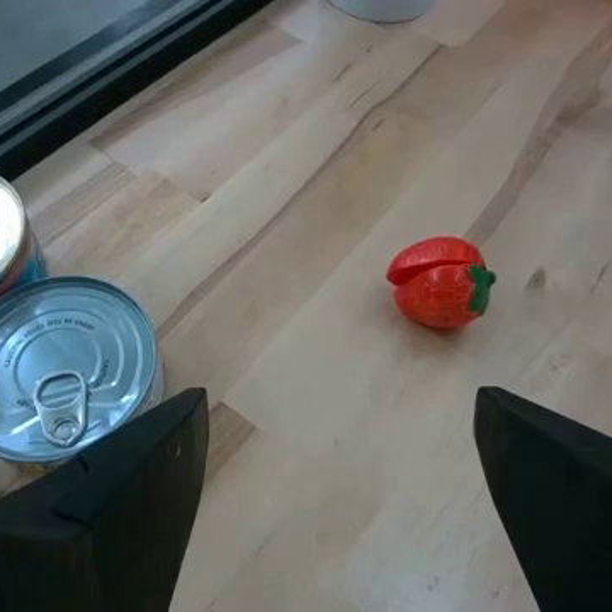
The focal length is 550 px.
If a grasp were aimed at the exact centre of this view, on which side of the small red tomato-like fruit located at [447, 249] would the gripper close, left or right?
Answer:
Left.
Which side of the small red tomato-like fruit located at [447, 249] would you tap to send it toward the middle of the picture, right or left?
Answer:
Right.
